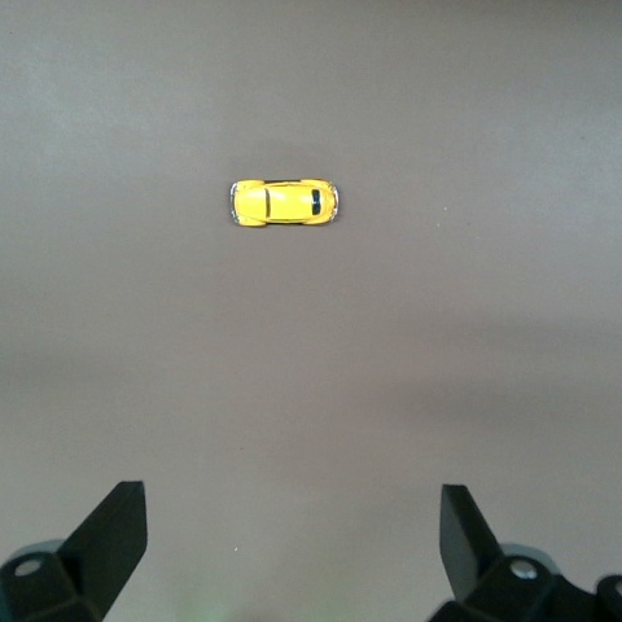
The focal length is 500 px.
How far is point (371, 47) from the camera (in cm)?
51.4
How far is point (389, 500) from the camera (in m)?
0.624
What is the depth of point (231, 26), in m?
0.506
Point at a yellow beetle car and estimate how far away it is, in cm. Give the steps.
Position in the image: (259, 201)
Opposite edges: (231, 203), (337, 201)
Size in pixels = √((337 - 231)² + (203 - 201)²) = 106 px
Actual size ≈ 11.1 cm
Distance from the camera = focal length · actual size / size in pixels = 500 · 11.1 / 106 = 52.4 cm
